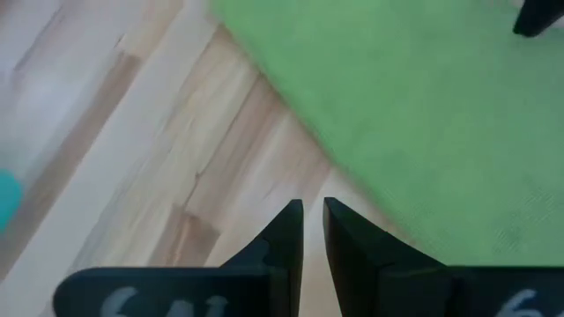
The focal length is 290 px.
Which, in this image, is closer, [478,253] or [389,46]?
[478,253]

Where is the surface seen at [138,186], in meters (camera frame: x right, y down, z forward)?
(-0.109, 0.018, 0.213)

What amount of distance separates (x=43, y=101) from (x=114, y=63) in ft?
0.244

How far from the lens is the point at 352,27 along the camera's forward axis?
0.700ft

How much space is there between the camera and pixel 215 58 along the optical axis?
0.773 ft

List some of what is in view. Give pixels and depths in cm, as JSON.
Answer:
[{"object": "green towel", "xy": [423, 114], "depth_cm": 18.4}]

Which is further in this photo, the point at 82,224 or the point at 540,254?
the point at 82,224

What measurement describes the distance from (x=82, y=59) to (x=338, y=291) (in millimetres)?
305

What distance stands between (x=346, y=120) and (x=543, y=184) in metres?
0.117

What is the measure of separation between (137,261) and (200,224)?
5.1 cm

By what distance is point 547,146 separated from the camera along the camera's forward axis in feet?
0.541

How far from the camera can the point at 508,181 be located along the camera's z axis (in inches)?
6.44

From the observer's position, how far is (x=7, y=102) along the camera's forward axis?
0.873ft

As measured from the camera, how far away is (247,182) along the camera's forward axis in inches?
7.81

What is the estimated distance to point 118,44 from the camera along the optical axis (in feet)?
0.859

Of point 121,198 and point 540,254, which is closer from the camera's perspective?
point 540,254

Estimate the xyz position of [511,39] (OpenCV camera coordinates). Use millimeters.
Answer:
(151, -82, 188)

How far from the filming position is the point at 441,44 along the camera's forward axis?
196 millimetres
